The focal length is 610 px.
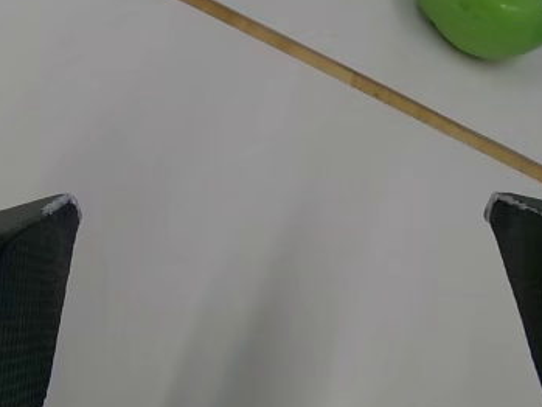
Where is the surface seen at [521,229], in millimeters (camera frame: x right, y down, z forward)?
(38, 4, 94)

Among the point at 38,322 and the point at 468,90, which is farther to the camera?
the point at 468,90

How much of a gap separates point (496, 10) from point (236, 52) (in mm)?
107

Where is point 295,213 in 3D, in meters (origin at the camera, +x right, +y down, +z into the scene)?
(0.008, 0.003, 0.213)

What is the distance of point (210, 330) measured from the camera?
184mm

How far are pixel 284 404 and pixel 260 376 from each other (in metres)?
0.011

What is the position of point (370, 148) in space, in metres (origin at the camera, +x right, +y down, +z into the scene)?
(0.038, -0.022, 0.239)

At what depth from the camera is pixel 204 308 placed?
7.35 inches

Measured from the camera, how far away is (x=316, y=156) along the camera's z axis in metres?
0.229

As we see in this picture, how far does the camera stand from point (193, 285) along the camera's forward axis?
189 millimetres

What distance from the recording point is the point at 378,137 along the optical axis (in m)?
0.242

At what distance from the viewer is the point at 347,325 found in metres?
0.199

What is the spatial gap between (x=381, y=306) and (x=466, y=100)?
109 millimetres

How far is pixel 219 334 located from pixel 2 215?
111 mm

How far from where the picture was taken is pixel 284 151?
22.5cm

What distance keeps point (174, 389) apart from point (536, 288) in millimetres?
113

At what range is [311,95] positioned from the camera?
0.793ft

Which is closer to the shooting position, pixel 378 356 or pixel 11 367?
pixel 11 367

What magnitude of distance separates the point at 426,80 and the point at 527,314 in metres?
0.185

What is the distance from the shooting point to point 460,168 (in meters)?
0.248

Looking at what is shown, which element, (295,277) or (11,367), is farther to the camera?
(295,277)
